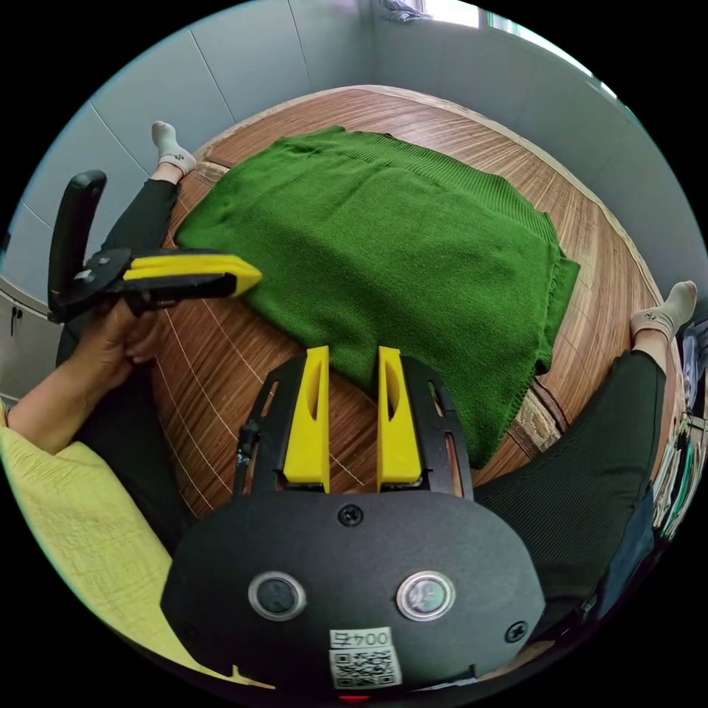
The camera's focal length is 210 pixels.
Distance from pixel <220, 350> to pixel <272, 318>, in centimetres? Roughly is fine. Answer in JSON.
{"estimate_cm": 8}
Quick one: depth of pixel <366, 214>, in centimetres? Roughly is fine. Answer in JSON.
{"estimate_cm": 18}
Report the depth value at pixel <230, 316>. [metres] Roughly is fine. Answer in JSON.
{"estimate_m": 0.19}
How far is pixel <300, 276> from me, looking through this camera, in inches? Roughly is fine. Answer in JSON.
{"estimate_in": 7}
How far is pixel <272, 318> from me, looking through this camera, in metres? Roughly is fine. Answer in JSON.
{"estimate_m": 0.18}
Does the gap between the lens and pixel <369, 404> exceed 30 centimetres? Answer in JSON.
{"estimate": false}
